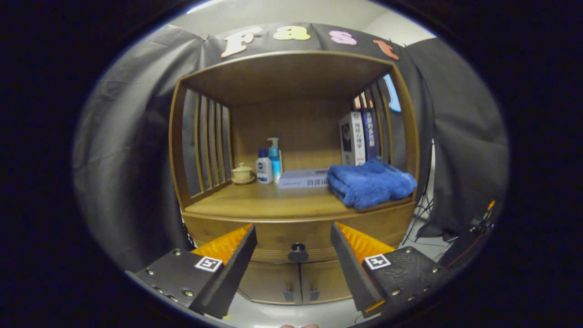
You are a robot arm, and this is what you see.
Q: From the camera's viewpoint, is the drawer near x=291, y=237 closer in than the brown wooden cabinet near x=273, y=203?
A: Yes.
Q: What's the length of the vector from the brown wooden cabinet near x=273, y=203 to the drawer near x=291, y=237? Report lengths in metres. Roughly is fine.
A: That's roughly 0.10 metres.
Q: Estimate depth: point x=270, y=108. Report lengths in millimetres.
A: Estimated at 582 millimetres.
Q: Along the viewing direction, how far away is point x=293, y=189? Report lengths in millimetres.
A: Roughly 437 millimetres from the viewpoint.
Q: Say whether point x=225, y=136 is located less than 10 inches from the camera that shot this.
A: No.
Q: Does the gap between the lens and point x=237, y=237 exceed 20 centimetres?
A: No.
